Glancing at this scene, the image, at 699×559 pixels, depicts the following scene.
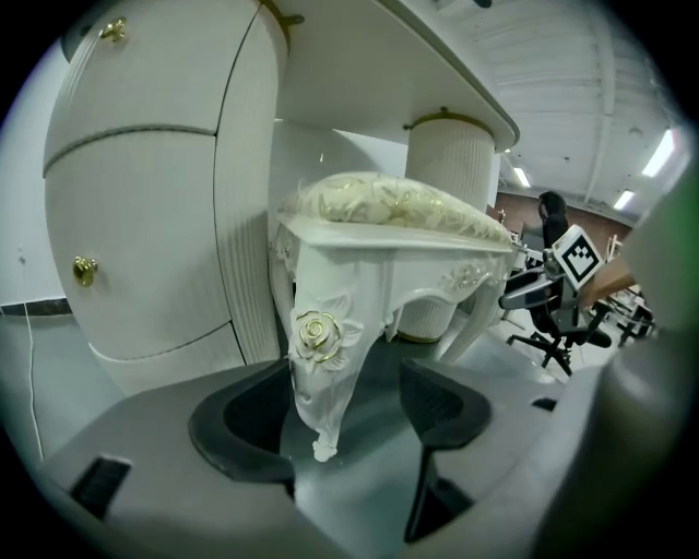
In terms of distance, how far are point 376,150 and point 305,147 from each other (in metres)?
0.34

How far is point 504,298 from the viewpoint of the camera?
23.8 centimetres

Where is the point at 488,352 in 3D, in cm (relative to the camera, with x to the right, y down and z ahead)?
(60.7, 32.0, 56.6)

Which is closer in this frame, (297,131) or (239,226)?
(239,226)

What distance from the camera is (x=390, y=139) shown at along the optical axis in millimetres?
546

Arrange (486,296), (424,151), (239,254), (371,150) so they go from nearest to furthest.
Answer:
(239,254), (486,296), (424,151), (371,150)

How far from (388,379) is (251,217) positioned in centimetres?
51.3

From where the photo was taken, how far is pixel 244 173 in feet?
0.64

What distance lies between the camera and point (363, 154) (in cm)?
65.7

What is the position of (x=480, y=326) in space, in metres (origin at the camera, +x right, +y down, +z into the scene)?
(0.265, 0.097, 0.281)

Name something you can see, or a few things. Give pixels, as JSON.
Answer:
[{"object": "drawer cabinet", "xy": [143, 198]}, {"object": "rose-carved leg", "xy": [319, 377]}]

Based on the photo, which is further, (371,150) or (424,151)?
(371,150)

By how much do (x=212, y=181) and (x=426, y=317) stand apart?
1.989ft

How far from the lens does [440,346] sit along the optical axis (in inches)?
22.14

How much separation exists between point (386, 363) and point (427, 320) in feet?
0.65

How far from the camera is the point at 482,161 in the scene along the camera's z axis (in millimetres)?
327

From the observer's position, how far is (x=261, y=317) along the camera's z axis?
12.05 inches

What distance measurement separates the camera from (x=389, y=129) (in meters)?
0.46
